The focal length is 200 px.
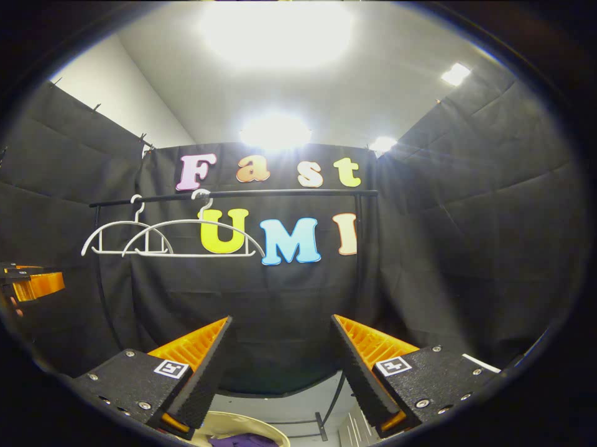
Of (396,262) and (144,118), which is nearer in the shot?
(396,262)

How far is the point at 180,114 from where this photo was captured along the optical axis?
84.19 inches

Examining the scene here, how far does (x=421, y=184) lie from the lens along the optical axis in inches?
34.59

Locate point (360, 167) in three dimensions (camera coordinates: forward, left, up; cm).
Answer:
(141.4, -47.7, 48.4)

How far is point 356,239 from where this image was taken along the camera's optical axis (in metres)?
1.194

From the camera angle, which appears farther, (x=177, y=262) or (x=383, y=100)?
(x=383, y=100)

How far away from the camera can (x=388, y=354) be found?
7.9cm

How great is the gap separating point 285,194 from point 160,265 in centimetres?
93.3

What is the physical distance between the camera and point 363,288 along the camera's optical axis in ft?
3.676

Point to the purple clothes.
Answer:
[243, 441]

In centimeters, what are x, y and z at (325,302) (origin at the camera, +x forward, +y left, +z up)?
(107.4, -16.6, -52.3)

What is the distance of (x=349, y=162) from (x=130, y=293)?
179.6cm

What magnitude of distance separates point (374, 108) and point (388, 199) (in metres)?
1.962

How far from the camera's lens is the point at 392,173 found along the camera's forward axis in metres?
1.215

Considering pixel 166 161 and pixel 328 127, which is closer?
pixel 166 161

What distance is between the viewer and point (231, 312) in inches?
37.55

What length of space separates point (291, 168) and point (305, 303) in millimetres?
994

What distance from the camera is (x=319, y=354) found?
1.008 m
